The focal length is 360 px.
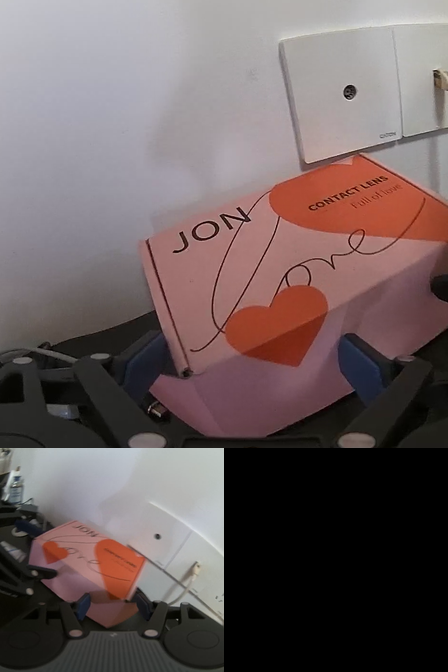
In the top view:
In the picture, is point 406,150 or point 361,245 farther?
point 406,150

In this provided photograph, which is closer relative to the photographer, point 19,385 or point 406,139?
point 19,385

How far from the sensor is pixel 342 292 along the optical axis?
0.15 metres

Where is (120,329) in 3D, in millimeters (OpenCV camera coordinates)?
(-78, 78, 252)

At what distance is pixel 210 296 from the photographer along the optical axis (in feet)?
0.54

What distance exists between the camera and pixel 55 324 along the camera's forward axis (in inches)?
10.56

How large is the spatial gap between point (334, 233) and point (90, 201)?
158 mm

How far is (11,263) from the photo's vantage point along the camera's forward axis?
238 millimetres

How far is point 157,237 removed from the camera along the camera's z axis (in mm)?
216

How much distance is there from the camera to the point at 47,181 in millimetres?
219

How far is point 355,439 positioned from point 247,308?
0.10 metres

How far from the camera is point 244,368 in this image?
0.14 metres

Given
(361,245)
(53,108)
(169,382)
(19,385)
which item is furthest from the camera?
(53,108)

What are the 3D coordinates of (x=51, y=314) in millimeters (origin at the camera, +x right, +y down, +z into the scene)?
(-143, 71, 264)

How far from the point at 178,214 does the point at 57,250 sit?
0.09 meters

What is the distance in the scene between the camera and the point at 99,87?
0.655 ft

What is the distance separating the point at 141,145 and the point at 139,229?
0.197 feet

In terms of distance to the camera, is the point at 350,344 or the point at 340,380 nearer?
the point at 350,344

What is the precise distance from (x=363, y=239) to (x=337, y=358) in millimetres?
62

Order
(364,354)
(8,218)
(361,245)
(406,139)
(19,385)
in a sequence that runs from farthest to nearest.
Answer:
1. (406,139)
2. (8,218)
3. (361,245)
4. (364,354)
5. (19,385)

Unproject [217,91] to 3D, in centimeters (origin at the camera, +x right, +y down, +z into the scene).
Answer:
(-0.5, -8.4, 21.6)

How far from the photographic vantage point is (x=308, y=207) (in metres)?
0.21

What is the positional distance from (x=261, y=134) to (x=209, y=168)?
0.04m
